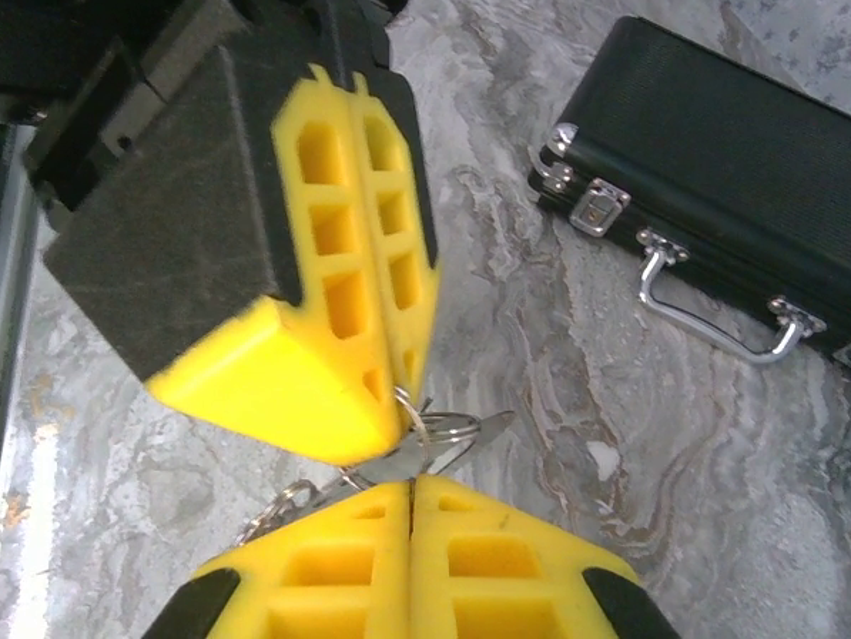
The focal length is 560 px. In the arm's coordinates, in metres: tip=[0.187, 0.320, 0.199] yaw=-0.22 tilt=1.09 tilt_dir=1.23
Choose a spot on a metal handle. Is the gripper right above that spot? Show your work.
Metal handle: at (796, 321)
Going straight down, the gripper lands at: (319, 628)
Offset right in the image ≈ 0.288 m
Offset up in the image ≈ 0.167 m
Image right, in the arm's axes = (cos(yaw), sin(yaw)) = (cos(-0.22), sin(-0.22)) = (0.976, -0.218)
Image up, in the arm's axes = (-sin(yaw), cos(yaw)) = (0.218, 0.976)
Move = offset right × image right + offset up × image up = 0.288 × (0.976, -0.218) + 0.167 × (0.218, 0.976) = (0.317, 0.100) m
Target = tip + move = (0.187, 0.320) + (0.317, 0.100) = (0.504, 0.420) m
Length of the move = √(0.317² + 0.100²) = 0.332 m
Lined up (within 0.02 m)? 0.332 ≥ 0.02, so no
